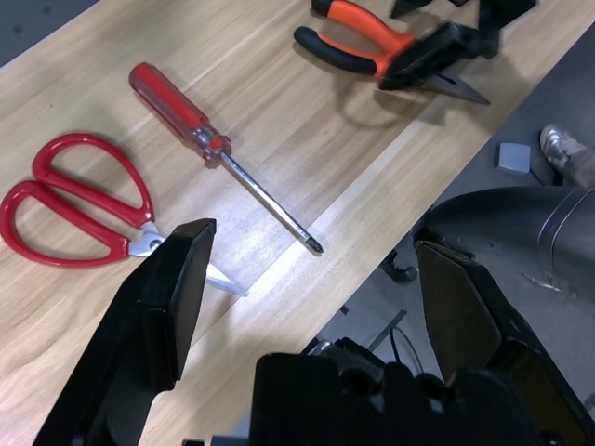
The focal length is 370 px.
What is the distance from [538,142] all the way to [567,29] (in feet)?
2.327

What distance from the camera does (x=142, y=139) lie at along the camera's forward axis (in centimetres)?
25.9

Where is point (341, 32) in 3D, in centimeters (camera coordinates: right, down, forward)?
(3.8, -15.5, 28.9)

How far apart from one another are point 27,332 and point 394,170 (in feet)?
0.852

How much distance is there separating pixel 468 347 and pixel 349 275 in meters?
0.151

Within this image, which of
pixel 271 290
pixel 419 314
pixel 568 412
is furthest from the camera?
pixel 419 314

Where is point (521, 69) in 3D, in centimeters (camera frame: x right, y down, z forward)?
(18.1, -12.7, 28.8)

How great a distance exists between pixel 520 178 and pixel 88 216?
0.937 m

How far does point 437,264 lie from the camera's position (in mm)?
110

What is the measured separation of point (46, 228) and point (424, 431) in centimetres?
26.3

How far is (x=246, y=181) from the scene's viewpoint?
25.1cm

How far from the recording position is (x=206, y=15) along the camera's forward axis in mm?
288

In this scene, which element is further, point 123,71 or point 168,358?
point 123,71

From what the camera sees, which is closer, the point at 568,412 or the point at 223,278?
the point at 568,412

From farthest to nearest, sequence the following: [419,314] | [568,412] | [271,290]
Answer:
[419,314] → [271,290] → [568,412]

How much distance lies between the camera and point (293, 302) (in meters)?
0.234

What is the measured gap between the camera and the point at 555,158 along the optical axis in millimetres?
894

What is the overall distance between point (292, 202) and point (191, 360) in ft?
0.391

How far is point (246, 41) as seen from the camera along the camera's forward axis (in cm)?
28.3

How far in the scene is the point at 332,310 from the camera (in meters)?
0.234

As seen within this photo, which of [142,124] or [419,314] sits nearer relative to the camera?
[142,124]

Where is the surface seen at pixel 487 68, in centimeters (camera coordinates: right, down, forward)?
(15.3, -12.6, 28.6)

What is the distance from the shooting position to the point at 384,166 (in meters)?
0.261
